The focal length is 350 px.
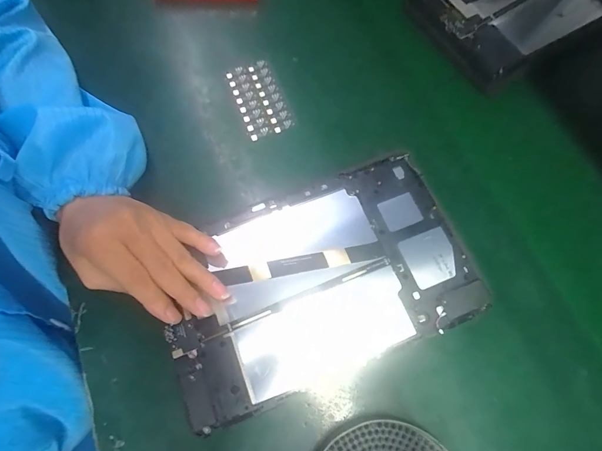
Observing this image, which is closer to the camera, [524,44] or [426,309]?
[426,309]

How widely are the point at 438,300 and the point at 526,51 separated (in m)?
0.30

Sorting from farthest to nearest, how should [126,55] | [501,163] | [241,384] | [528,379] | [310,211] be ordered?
[126,55] → [310,211] → [501,163] → [528,379] → [241,384]

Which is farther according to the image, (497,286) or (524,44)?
(524,44)

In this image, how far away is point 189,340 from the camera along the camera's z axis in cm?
26.2

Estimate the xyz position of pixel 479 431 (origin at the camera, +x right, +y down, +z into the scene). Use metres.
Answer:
(0.136, 0.157, 0.264)

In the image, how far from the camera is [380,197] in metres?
0.30

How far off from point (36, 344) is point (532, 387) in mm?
378

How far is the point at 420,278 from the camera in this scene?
27.7 cm

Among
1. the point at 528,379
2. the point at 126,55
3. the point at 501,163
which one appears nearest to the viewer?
the point at 528,379

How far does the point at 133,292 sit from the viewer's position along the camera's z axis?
0.25 m

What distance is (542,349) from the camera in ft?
0.94

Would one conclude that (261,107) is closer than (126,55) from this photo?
Yes

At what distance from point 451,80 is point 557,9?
0.13 m

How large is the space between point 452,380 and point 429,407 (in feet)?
0.10

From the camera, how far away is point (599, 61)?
0.39 meters

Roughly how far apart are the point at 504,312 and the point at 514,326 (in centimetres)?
1.4

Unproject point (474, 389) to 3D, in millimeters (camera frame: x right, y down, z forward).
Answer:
(139, 131, 278)

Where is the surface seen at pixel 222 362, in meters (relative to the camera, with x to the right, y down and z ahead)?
(-0.058, 0.101, 0.258)

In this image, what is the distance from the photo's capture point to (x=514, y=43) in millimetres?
373

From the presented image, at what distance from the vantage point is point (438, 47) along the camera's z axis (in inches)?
15.53

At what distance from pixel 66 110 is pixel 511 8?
45.6 cm

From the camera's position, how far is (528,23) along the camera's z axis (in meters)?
0.38
